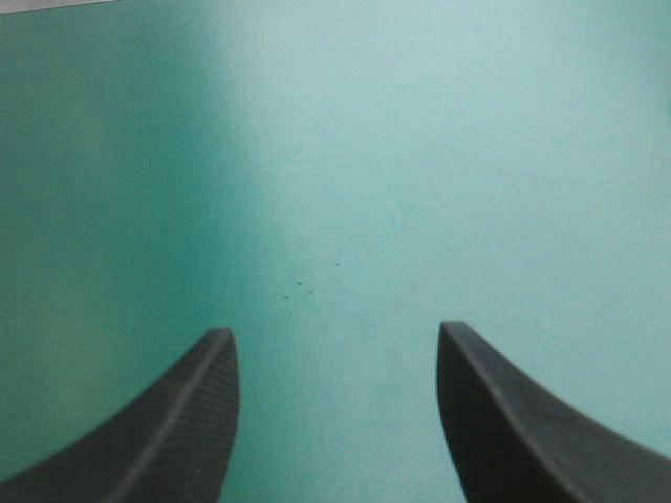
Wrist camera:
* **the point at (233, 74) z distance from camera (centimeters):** 48.8
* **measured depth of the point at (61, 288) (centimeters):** 34.2
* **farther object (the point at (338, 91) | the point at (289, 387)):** point at (338, 91)
